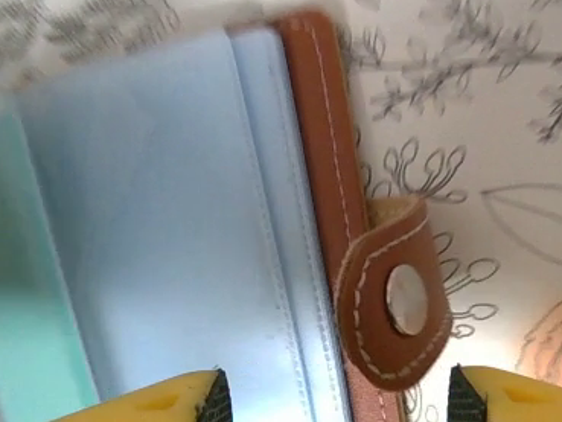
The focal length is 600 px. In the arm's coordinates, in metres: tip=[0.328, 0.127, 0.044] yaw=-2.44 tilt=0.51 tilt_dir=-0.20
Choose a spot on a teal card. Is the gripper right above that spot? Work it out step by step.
Teal card: at (11, 278)
Going straight down, the gripper lands at: (390, 331)
Gap right in the picture ~ -0.094 m
Gap up in the picture ~ 0.007 m
Picture right, in the arm's axes = (cos(yaw), sin(yaw)) = (cos(-2.44), sin(-2.44)) = (-0.764, -0.645)
Picture up, in the arm's axes = (-sin(yaw), cos(yaw)) = (0.645, -0.764)
Move = gap right * picture right + gap up * picture up = -0.094 * (-0.764, -0.645) + 0.007 * (0.645, -0.764) = (0.076, 0.055) m
New position = tip + move = (0.328, 0.127) + (0.076, 0.055) = (0.404, 0.182) m
Distance to move = sqrt(0.076**2 + 0.055**2) = 0.094 m
Lined up (within 0.02 m)? 0.094 >= 0.02, so no
